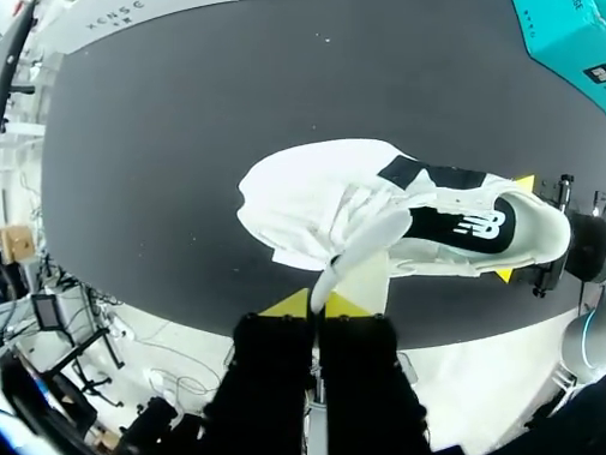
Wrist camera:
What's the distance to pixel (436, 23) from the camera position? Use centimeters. approx. 19.3 cm
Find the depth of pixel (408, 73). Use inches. approx. 8.3 in
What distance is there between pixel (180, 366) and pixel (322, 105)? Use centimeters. approx. 164.2 cm
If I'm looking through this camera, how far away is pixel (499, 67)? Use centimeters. approx. 19.5 cm
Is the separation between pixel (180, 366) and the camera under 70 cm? no
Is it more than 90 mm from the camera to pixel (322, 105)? yes
